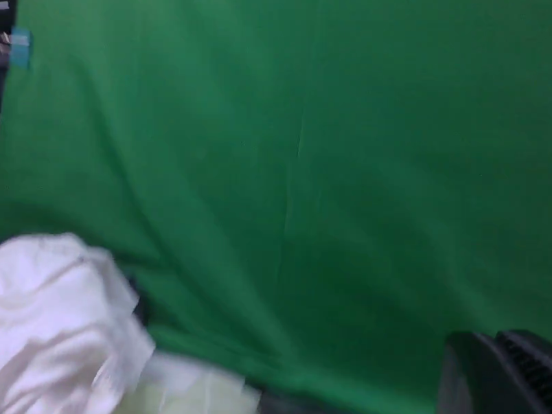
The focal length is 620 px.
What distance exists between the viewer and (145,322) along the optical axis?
0.67 m

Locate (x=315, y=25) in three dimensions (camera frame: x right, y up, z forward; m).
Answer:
(0.038, 0.179, 0.615)

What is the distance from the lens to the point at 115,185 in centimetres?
65.3

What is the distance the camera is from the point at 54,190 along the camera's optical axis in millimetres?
654

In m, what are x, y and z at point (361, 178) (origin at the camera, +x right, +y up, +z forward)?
(0.089, 0.029, 0.648)

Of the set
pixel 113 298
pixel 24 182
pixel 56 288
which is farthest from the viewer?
pixel 24 182

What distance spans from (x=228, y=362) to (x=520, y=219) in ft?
1.12

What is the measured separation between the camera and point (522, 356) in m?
0.10

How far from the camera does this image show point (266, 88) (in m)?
0.63

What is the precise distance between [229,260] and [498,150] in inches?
11.79

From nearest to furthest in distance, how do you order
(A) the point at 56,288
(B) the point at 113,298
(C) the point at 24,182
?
(A) the point at 56,288, (B) the point at 113,298, (C) the point at 24,182

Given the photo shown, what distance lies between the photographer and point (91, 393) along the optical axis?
18.28 inches

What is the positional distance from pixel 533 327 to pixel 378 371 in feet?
0.57

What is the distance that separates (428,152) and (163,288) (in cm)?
31.6

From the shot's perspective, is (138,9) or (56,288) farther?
(138,9)

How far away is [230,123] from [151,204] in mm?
119

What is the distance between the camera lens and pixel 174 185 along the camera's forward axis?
0.65 m

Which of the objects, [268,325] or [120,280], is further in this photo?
[268,325]

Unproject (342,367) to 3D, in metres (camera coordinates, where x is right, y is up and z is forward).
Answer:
(0.074, -0.179, 0.690)

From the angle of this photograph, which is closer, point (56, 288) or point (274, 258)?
point (56, 288)

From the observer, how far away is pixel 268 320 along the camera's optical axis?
2.221 ft

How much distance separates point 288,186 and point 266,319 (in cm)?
14.9

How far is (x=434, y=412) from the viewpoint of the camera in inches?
27.02
